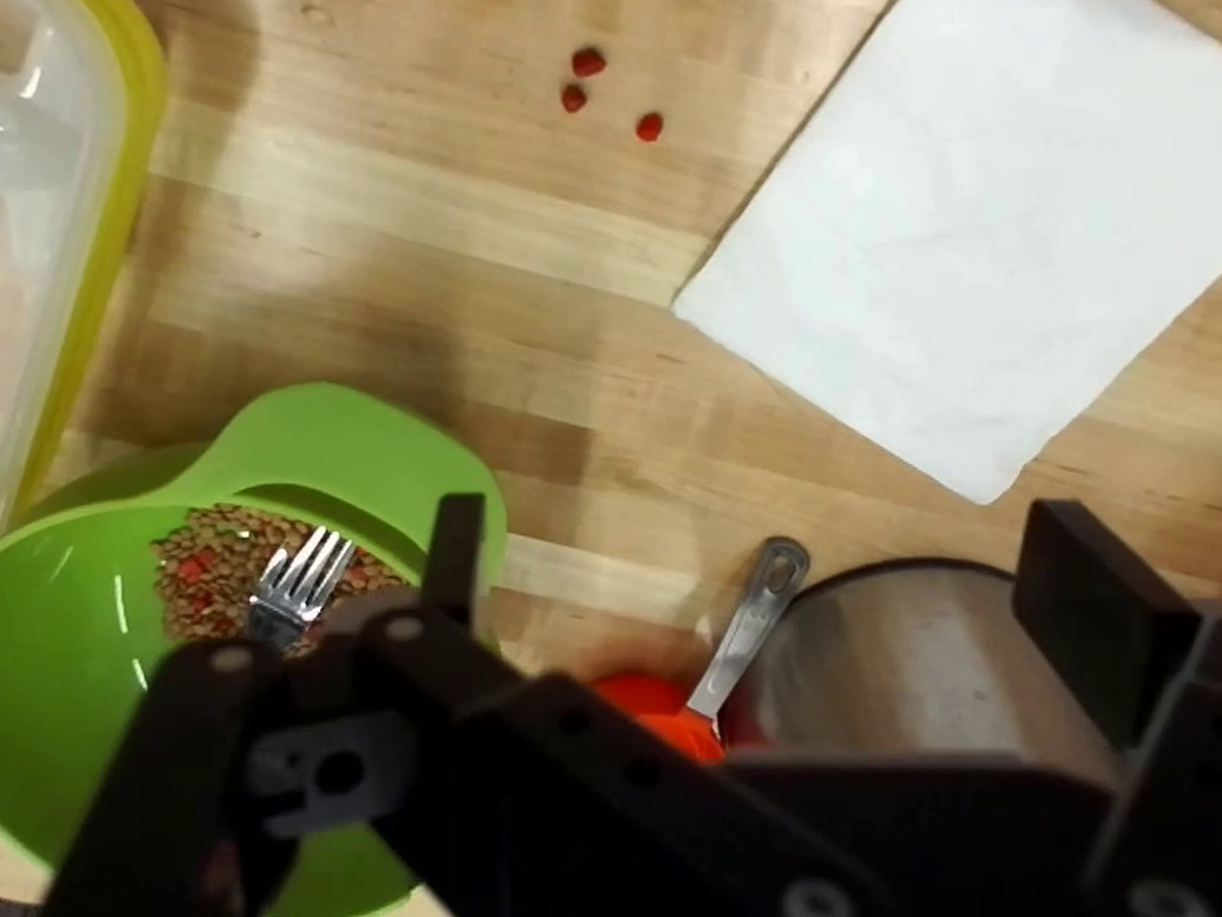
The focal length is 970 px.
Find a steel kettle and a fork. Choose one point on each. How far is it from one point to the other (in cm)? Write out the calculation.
Steel kettle: pixel (909, 659), depth ≈ 34.4 cm
Fork: pixel (303, 581), depth ≈ 37.2 cm
Gap in the image plane ≈ 22.3 cm
Depth gap = 37.2 − 34.4 = 2.8 cm
Straight-line distance = √(gap in the image plane² + depth gap²) = √(22.3² + 2.8²) = 22.5 cm
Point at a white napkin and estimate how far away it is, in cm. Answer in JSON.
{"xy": [1011, 213], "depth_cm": 31.6}
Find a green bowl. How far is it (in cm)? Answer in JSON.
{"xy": [28, 653], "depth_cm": 34.5}
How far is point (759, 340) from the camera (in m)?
0.34
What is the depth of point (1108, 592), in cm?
13.6
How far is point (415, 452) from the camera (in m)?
0.27
